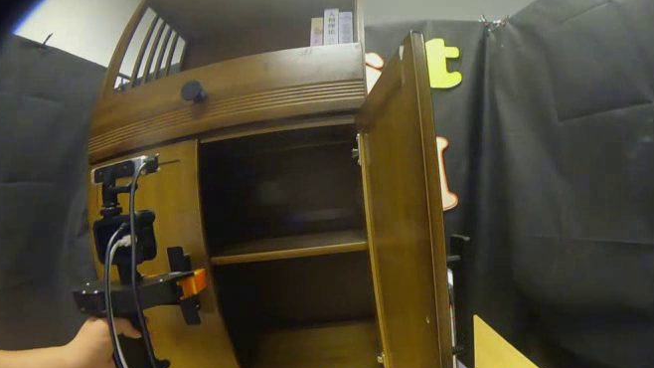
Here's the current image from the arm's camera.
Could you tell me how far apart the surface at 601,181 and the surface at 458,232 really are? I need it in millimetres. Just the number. 623
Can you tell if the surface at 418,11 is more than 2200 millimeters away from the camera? No
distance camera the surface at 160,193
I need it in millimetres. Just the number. 501
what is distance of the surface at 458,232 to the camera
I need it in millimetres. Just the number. 1097
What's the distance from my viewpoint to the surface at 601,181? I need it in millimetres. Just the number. 535
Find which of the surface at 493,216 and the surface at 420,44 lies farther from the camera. surface at 493,216
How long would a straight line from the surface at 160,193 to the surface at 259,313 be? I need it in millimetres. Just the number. 538
